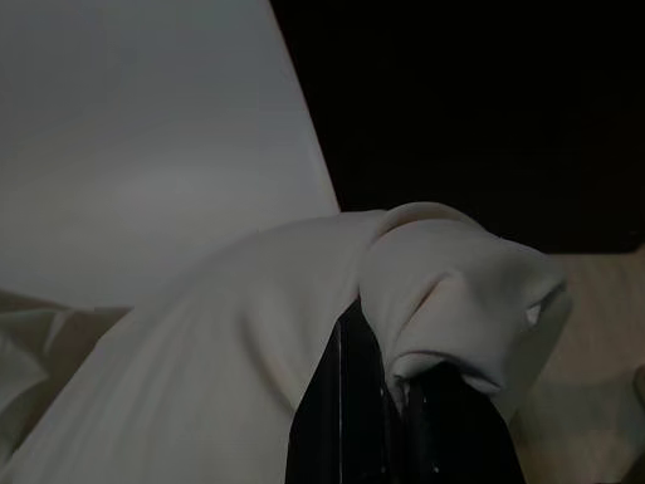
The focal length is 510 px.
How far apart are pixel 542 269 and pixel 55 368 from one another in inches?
8.65

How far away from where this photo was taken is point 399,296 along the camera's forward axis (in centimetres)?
8.4

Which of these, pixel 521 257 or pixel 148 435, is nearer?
pixel 521 257

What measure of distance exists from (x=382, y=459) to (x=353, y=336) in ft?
0.07

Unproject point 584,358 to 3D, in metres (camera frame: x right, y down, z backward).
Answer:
(0.485, 0.217, -0.917)

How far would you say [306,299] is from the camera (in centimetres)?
13.2

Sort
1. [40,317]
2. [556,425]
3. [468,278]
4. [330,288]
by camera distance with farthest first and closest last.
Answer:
1. [556,425]
2. [40,317]
3. [330,288]
4. [468,278]

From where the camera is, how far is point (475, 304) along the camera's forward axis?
0.253ft

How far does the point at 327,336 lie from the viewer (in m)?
0.12

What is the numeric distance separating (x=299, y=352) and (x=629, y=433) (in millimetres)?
944

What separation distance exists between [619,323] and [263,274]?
1009 mm

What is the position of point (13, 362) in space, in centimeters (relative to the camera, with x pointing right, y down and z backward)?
(-13.7, 5.4, -22.7)

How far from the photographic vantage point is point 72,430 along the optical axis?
0.17 m

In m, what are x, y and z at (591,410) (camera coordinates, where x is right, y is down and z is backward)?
(0.472, 0.296, -0.865)

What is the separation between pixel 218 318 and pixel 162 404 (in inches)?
1.09

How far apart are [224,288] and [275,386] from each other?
5.0 cm

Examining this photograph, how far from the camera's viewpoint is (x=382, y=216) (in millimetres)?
135

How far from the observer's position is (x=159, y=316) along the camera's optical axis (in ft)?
0.61

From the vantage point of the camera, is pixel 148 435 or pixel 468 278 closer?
pixel 468 278

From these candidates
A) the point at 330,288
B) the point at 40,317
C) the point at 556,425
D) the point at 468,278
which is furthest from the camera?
the point at 556,425

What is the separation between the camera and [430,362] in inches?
2.95

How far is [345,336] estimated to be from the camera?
0.273 feet

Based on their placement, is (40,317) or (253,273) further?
(40,317)
